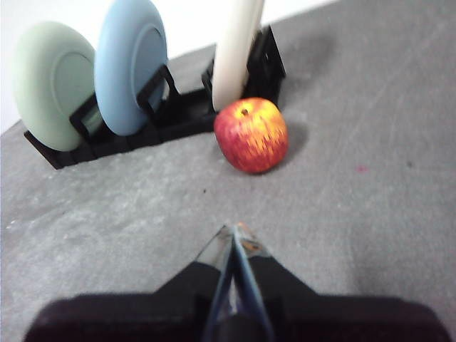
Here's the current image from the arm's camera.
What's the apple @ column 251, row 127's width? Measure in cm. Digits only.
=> 6.7
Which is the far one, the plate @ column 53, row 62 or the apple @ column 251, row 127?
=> plate
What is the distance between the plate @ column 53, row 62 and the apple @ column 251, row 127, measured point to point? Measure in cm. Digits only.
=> 32.9
